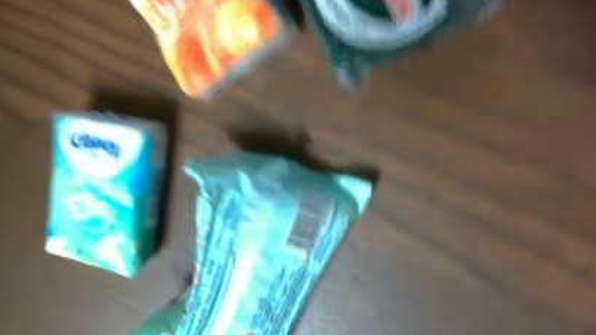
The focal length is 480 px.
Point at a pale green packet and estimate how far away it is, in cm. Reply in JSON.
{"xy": [279, 209], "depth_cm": 20.1}
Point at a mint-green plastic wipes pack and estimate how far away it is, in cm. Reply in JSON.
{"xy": [109, 146], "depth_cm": 22.2}
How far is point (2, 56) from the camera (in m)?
0.266
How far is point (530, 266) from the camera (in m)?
0.200
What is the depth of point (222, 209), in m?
0.199
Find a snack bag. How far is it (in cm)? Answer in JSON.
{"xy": [217, 19], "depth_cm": 18.9}
